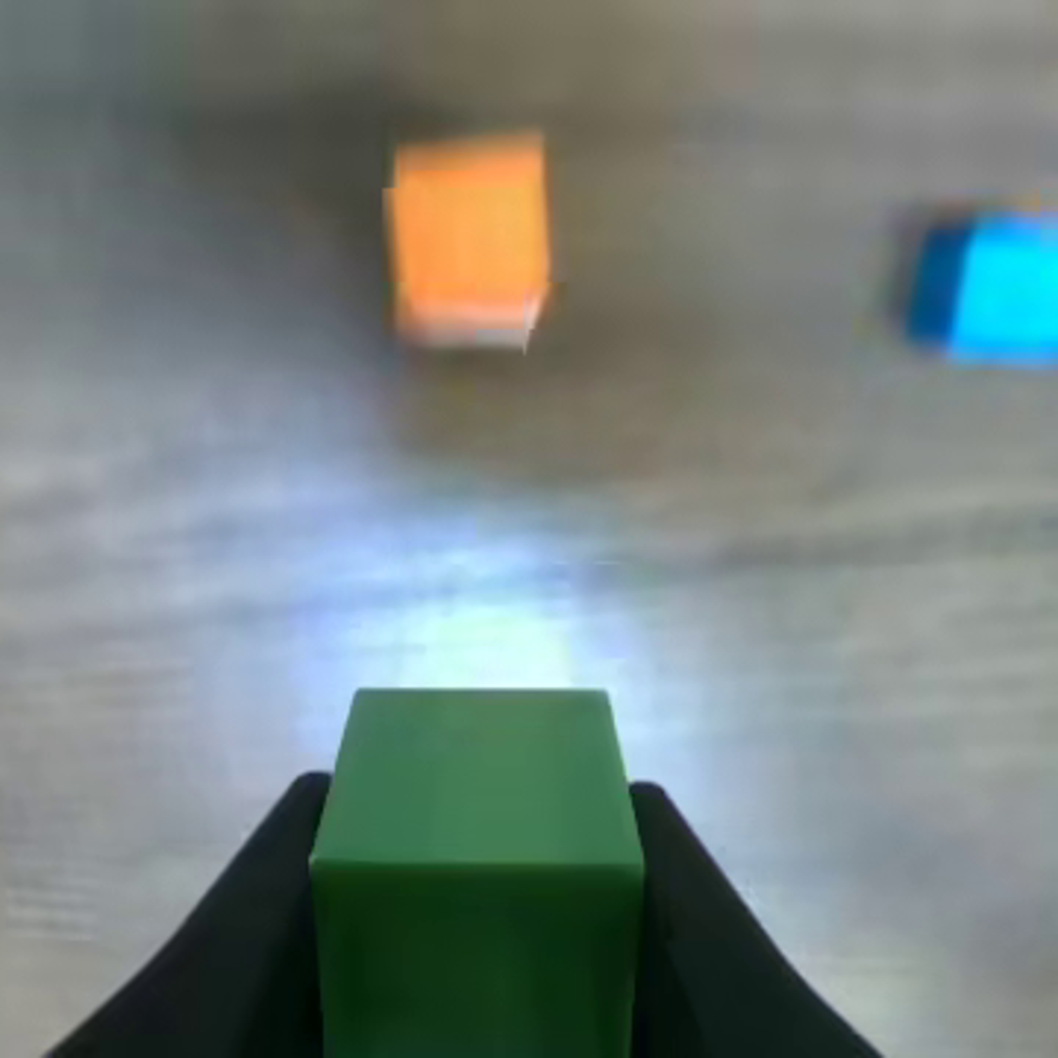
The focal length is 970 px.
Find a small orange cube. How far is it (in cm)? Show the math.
Position in the image: (474, 227)
Edges: (389, 248), (551, 237)
Apparent size = sqrt((551 - 389)**2 + (248 - 237)**2) = 162 px
Physical size ~ 3.2 cm
Depth = focal length * physical size / apparent size = 970 * 3.2 / 162 = 19.2 cm
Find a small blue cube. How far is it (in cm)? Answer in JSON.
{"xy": [1003, 286], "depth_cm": 21.3}
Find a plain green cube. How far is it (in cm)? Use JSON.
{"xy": [477, 809], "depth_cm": 8.1}
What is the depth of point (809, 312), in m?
0.24
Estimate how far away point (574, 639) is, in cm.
26.2
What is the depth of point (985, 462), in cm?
24.7
